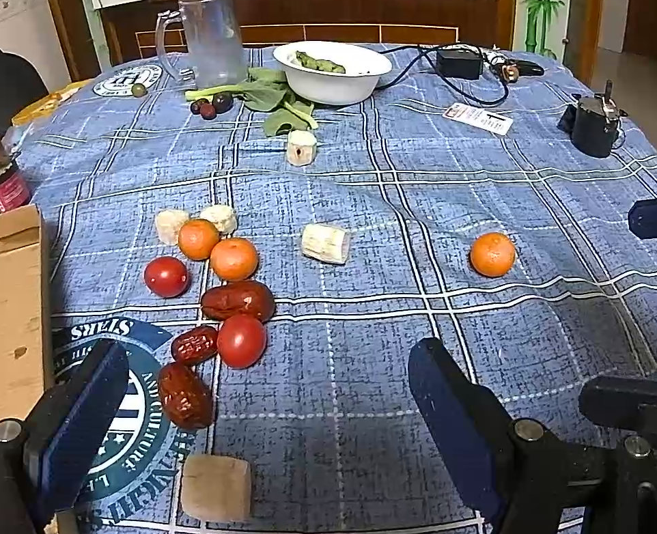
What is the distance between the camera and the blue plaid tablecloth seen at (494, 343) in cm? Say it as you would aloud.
Twenty-six centimetres
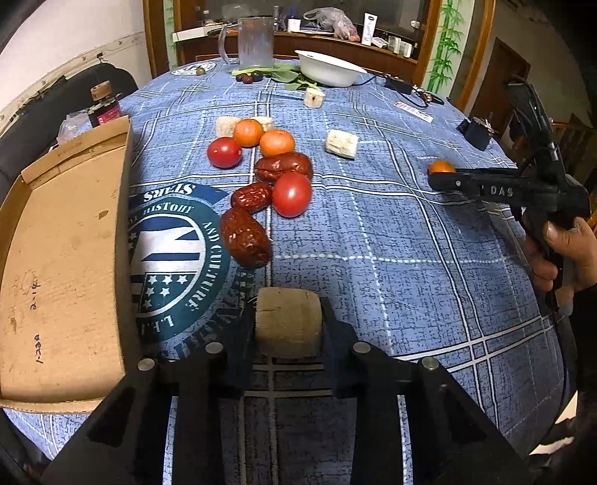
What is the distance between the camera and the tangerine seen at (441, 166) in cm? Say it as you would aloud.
Twenty centimetres
